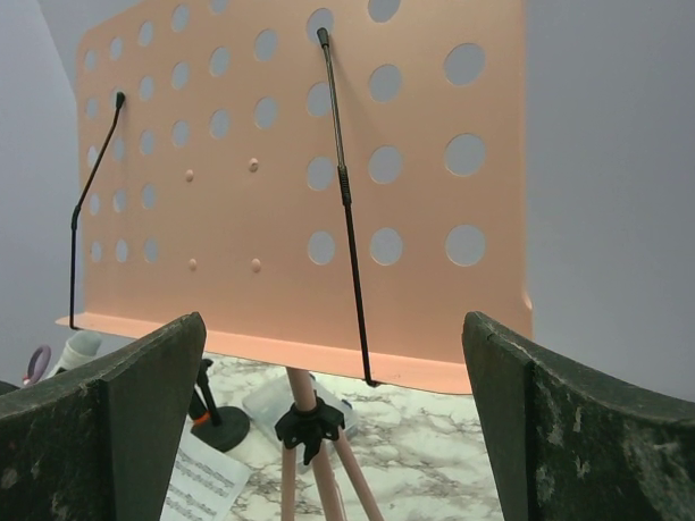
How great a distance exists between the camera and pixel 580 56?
1.954ft

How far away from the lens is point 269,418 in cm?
80.3

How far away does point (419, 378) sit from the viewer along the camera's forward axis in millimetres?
200

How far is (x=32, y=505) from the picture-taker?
7.0 centimetres

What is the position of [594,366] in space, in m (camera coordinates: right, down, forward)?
(0.433, 0.185, 0.772)

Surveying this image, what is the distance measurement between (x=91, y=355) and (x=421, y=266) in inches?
27.57

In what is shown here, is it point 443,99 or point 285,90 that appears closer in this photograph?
point 443,99

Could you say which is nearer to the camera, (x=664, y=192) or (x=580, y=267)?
(x=664, y=192)

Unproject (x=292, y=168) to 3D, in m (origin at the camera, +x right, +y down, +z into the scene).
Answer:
(-0.033, -0.055, 0.267)

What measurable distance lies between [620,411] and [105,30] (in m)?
0.464

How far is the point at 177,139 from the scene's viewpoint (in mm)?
328

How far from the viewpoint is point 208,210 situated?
311 mm

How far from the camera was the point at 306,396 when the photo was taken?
394 mm

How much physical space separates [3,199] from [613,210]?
40.21 inches

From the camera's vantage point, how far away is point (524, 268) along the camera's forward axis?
19.6 centimetres

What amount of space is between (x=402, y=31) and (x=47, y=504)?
23.0cm

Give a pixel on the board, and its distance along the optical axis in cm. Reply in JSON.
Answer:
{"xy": [253, 182], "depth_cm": 28.5}

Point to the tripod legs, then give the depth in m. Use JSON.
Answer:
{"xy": [328, 488], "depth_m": 0.442}

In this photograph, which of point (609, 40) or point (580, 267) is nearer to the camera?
point (609, 40)
